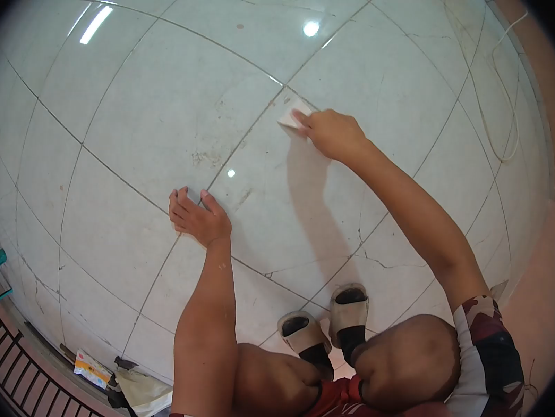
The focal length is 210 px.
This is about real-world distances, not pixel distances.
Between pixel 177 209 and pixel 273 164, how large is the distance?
0.234 m

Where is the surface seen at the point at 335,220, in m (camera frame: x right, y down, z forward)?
(0.143, 0.028, 0.514)

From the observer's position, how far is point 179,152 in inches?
17.21

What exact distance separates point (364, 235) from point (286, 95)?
0.399m

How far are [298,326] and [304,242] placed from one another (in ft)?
0.887

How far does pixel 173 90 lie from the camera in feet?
1.273

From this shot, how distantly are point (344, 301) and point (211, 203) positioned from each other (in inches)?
17.53

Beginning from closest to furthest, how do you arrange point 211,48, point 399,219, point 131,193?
point 399,219, point 211,48, point 131,193

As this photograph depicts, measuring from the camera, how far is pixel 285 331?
1.865 feet

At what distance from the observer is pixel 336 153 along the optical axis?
32.3cm

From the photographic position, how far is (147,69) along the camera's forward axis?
1.184 feet

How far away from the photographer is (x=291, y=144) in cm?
45.7

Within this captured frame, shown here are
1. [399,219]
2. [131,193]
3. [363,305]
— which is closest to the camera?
[399,219]

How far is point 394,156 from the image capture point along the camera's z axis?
477mm

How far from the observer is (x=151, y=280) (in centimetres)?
51.9

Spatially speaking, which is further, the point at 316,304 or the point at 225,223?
the point at 316,304

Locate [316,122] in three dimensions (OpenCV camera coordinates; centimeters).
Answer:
(6.8, -14.9, 34.6)

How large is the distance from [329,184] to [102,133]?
0.607 metres

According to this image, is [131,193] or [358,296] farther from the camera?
[358,296]

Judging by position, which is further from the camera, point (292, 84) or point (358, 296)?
point (358, 296)

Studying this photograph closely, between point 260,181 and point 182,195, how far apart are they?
17.7 cm

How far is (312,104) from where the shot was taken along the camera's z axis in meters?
0.429

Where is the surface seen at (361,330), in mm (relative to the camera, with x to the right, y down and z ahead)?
(264, 378, 550)
